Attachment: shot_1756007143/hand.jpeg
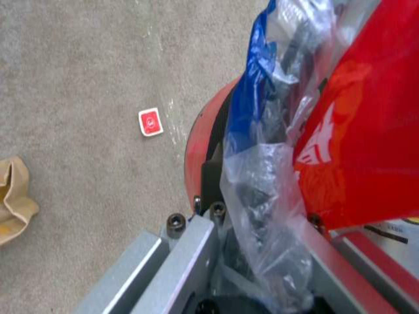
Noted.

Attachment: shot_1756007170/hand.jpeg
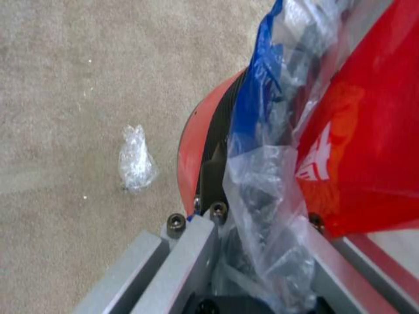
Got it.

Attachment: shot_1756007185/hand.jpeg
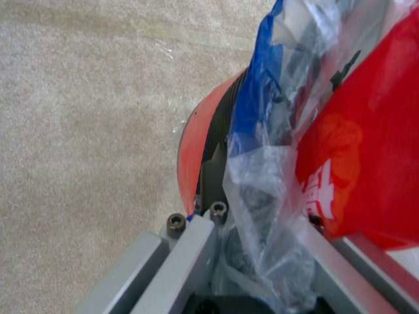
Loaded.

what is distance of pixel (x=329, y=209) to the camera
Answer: It's 8.9 cm away.
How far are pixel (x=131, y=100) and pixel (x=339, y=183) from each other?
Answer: About 53.9 cm, straight-line.
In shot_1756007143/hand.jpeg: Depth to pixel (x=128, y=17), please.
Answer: Estimated at 52.7 cm.
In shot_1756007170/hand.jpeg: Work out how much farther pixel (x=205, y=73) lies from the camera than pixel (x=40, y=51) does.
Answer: My estimate is 18.9 cm.
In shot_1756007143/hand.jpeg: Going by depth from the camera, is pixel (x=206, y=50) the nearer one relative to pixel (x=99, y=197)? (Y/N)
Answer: N
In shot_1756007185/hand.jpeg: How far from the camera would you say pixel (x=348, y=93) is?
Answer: Estimated at 8.4 cm.
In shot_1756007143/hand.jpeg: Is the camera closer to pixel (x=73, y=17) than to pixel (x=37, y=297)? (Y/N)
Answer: N
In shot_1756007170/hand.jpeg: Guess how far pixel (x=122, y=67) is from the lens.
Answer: Depth: 55.1 cm.
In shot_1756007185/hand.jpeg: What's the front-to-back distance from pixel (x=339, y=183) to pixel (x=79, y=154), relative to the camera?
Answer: 37.7 cm, approximately.
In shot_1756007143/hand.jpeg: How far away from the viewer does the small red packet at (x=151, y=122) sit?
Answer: About 50.2 cm.
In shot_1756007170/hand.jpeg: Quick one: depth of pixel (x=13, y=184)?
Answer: Maybe 39.5 cm.
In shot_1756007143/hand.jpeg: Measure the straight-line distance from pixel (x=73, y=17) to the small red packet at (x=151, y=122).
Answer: It comes to 24.2 cm.
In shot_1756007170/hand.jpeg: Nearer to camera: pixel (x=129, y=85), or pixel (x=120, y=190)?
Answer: Closer: pixel (x=120, y=190)
